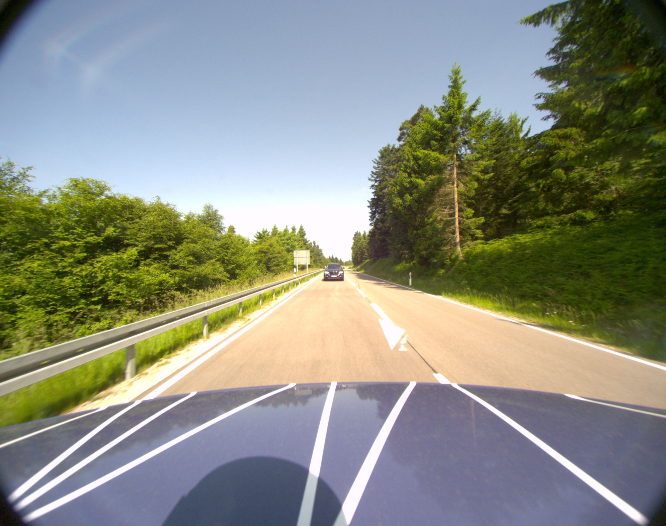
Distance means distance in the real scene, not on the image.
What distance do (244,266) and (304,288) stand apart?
32.1 ft

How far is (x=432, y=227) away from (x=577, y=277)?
1194 centimetres

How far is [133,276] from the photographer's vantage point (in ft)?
36.6

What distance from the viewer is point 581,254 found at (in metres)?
9.05

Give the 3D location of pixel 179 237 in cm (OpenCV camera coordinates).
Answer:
(-918, -169, 1392)

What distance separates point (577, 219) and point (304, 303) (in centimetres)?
1597

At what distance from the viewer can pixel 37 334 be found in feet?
24.0

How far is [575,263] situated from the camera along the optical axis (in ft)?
28.8

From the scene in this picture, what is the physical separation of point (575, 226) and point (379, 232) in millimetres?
36104

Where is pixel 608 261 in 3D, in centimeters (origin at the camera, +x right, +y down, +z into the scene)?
(933, -13, 796)

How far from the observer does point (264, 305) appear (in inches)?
387

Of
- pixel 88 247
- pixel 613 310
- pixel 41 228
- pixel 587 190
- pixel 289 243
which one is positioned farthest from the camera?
pixel 289 243

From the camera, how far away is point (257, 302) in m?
9.30

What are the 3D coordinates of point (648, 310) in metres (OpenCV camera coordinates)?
(8.30, 1.19, 6.18)

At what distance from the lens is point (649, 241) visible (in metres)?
8.06

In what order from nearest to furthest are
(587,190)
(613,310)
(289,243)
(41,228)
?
(613,310)
(41,228)
(587,190)
(289,243)

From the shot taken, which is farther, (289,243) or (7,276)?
(289,243)

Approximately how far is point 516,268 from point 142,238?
18426 mm

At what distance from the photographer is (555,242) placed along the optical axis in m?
11.6

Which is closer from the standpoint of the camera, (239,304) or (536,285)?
(239,304)

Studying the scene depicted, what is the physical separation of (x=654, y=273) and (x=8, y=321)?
19.2 meters

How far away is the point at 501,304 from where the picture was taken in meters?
10.3
